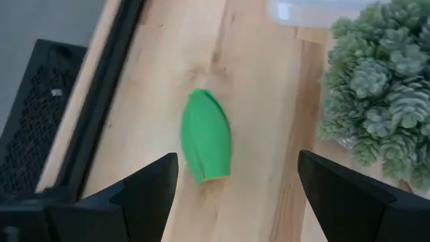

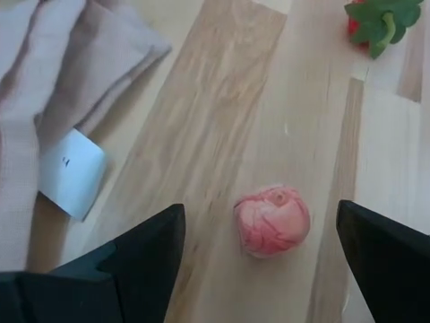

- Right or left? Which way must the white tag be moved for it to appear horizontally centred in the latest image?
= right
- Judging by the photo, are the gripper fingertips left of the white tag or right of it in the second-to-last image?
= left
